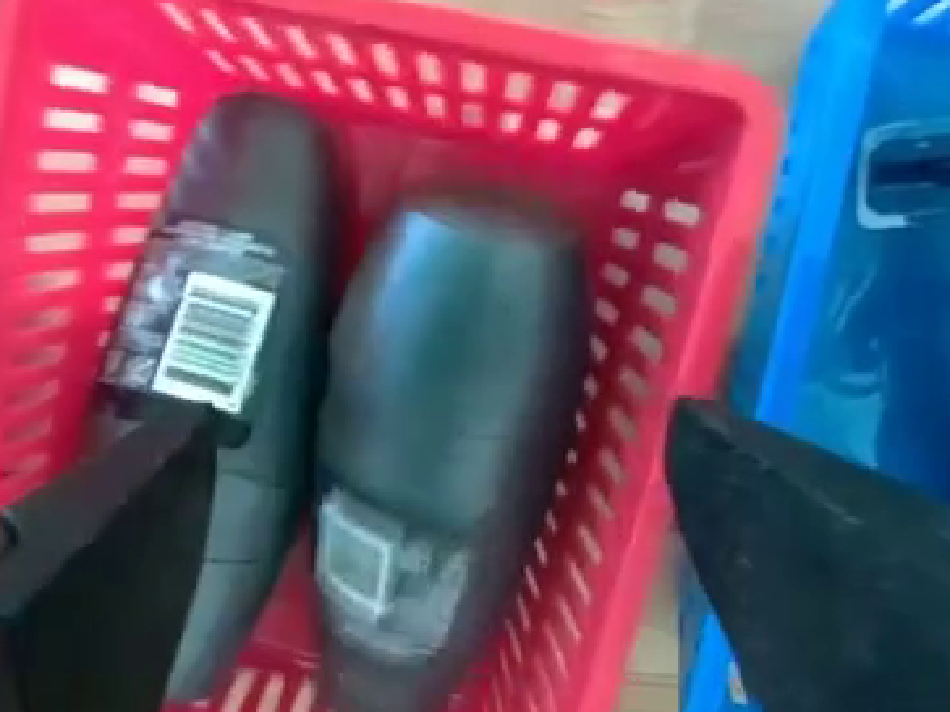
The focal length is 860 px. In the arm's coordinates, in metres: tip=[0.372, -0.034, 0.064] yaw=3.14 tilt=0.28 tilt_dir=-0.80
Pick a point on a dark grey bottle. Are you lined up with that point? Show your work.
Dark grey bottle: at (464, 315)
Spot straight below the gripper: (480, 393)
Error right in the image ≈ -0.003 m
Error up in the image ≈ 0.013 m
Image right, in the arm's axes = (cos(yaw), sin(yaw)) = (cos(3.14), sin(3.14)) = (-1.000, 0.002)
Image up, in the arm's axes = (-sin(yaw), cos(yaw)) = (-0.002, -1.000)
Move = error right × image right + error up × image up = -0.003 × (-1.000, 0.002) + 0.013 × (-0.002, -1.000) = (0.003, -0.013) m
Target = tip + move = (0.372, -0.034) + (0.003, -0.013) = (0.375, -0.047) m
Distance to move = √(0.003² + (-0.013)²) = 0.013 m
Lined up (within 0.02 m)? 0.013 < 0.02, so yes
